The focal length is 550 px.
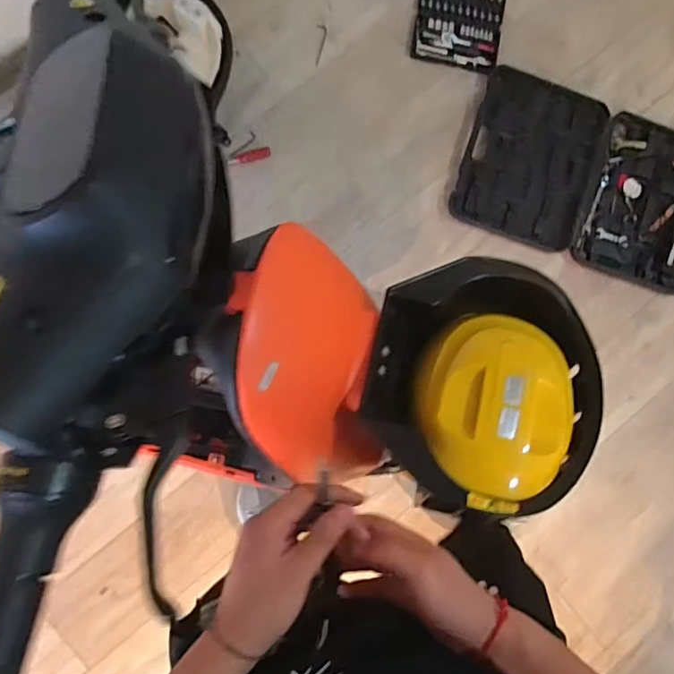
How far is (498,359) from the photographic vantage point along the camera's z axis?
608mm

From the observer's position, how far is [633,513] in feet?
4.506

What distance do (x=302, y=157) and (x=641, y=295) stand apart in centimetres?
94.0

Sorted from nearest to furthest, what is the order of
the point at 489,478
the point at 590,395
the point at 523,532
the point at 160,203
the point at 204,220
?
the point at 160,203 < the point at 204,220 < the point at 489,478 < the point at 590,395 < the point at 523,532

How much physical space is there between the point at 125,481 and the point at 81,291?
1.111 metres

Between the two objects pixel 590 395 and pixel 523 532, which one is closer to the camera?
pixel 590 395

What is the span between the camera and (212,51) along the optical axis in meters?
1.311

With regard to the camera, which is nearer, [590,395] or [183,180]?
[183,180]

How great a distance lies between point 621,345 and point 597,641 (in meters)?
0.759

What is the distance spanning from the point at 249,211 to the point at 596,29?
989 mm

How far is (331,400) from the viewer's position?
61.4cm

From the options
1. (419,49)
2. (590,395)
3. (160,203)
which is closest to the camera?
(160,203)

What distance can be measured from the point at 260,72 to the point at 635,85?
97.3 centimetres

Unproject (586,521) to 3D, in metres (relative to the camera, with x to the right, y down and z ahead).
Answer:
(0.644, 0.475, 1.354)

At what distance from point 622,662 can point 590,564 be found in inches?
10.22

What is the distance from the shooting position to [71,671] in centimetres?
124.9

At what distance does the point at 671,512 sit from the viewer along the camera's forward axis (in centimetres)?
138.3

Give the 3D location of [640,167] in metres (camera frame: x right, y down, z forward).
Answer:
(0.793, -0.440, 1.421)

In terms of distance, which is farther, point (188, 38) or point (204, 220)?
point (188, 38)

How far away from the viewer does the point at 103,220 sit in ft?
1.060

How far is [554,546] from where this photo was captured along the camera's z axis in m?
1.320

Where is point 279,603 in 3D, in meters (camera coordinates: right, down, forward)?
(-0.038, 0.180, 0.362)

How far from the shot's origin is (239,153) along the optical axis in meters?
1.383
